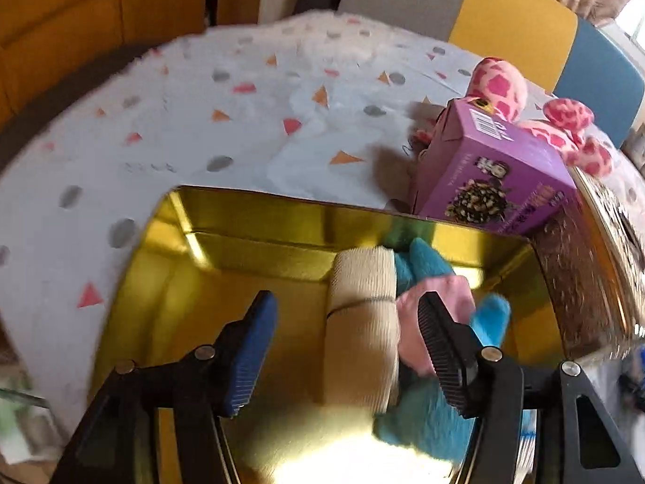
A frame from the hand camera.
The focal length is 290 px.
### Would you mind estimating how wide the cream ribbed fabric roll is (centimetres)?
4.2

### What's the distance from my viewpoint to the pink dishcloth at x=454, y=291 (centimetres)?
15.9

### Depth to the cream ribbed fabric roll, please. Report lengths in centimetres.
14.4

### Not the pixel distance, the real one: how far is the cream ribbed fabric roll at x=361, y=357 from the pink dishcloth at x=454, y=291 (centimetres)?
6.6

